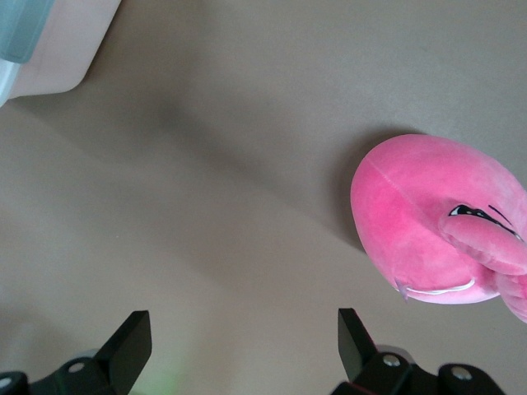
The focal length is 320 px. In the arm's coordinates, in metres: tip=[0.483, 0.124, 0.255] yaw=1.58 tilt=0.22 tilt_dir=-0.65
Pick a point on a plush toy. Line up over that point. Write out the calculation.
Plush toy: pixel (440, 210)
Spot straight below the gripper: (282, 188)
Error right in the picture ~ 0.139 m
Error up in the picture ~ 0.020 m, ignoring height (the point only appears below the landing spot because of the viewpoint)
Picture right, in the arm's axes = (cos(yaw), sin(yaw)) = (cos(1.58), sin(1.58)) = (-0.009, 1.000)
Picture up, in the arm's axes = (-sin(yaw), cos(yaw)) = (-1.000, -0.009)
Move = error right * picture right + error up * picture up = 0.139 * (-0.009, 1.000) + 0.020 * (-1.000, -0.009) = (-0.021, 0.139) m
New position = tip + move = (0.483, 0.124) + (-0.021, 0.139) = (0.462, 0.263) m
Distance to move = sqrt((-0.021)**2 + 0.139**2) = 0.141 m
Lined up before the move (within 0.02 m)? 0.141 >= 0.02, so no
